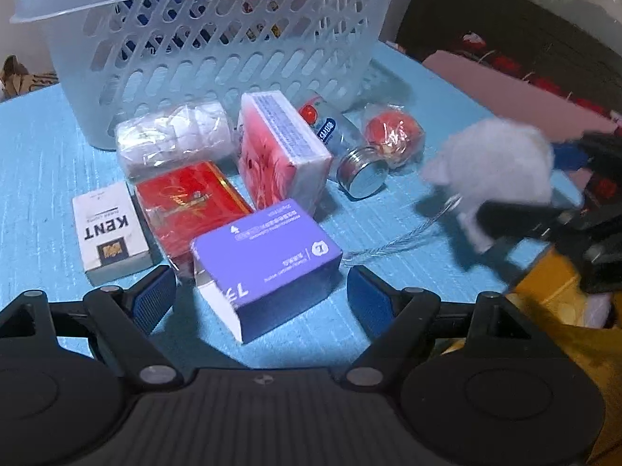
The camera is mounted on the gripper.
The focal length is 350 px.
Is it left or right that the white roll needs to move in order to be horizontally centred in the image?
Right
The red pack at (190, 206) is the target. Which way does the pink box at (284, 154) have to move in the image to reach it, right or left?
Left
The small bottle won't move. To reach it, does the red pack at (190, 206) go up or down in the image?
Up
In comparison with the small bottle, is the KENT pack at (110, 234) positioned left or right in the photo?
Left
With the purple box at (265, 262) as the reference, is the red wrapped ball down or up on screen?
Up
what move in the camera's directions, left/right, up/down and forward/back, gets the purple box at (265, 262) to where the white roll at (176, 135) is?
Left 5.2 centimetres, up 6.2 centimetres and forward 6.3 centimetres
